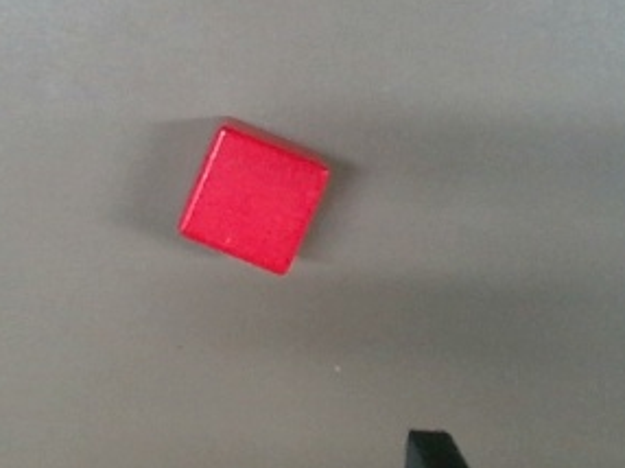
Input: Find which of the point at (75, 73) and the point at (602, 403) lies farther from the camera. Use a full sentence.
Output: Out of the point at (75, 73) and the point at (602, 403), the one further from the camera is the point at (602, 403).
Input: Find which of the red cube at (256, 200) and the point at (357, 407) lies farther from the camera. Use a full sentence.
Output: Out of the red cube at (256, 200) and the point at (357, 407), the one further from the camera is the point at (357, 407).
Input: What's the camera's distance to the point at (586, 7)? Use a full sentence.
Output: By my estimate, the point at (586, 7) is 39.7 centimetres from the camera.
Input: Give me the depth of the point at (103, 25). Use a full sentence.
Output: Relative to the camera, the point at (103, 25) sits at a depth of 37.9 centimetres.
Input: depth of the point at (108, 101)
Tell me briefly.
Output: The depth of the point at (108, 101) is 38.7 centimetres.
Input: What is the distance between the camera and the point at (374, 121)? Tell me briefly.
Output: The depth of the point at (374, 121) is 40.0 centimetres.
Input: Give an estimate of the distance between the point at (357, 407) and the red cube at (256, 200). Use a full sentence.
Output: In the real scene, the point at (357, 407) and the red cube at (256, 200) are separated by 13.2 centimetres, point to point.
